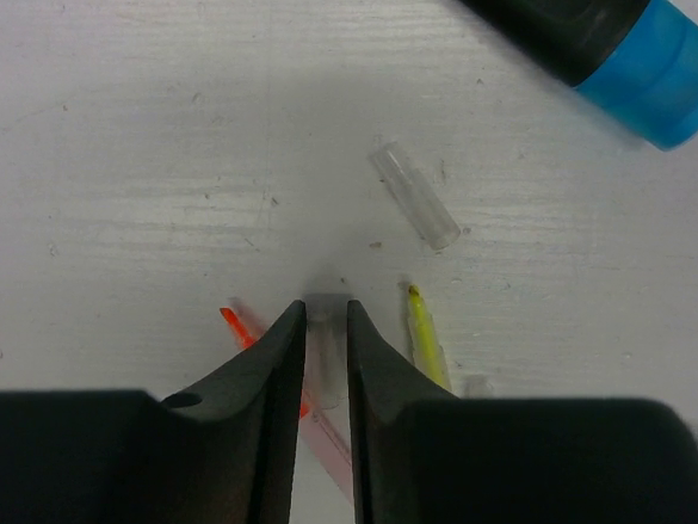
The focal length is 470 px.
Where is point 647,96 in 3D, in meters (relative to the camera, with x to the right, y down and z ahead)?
(0.074, -0.041, 0.115)

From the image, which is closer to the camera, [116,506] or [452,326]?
[116,506]

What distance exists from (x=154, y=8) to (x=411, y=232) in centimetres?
9.4

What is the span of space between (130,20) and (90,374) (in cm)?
11.5

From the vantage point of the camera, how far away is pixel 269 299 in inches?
5.92

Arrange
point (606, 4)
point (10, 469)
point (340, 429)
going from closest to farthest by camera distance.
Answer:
point (10, 469)
point (606, 4)
point (340, 429)

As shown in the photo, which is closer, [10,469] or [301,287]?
[10,469]

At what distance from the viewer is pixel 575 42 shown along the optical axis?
11.1cm

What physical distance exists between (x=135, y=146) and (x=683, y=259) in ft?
0.56

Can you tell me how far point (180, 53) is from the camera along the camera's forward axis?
4.94 inches

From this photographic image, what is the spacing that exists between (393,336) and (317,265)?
0.114 ft

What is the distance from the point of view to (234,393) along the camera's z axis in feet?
0.27

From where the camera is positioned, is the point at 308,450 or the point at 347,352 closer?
the point at 347,352

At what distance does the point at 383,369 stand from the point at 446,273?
61 millimetres

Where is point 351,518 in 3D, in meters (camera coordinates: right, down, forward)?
(0.001, 0.101, 0.182)

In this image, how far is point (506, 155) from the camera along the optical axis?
0.441 ft

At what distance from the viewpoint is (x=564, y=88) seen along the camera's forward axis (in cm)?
12.8

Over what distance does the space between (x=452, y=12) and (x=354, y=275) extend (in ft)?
0.26

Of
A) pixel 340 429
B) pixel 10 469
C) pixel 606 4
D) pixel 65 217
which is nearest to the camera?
pixel 10 469

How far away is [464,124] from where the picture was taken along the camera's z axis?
0.13m

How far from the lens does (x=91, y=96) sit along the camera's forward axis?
0.424ft

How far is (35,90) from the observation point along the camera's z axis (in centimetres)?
12.9

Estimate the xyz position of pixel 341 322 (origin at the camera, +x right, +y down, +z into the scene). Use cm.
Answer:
(-0.2, 2.0, 15.3)
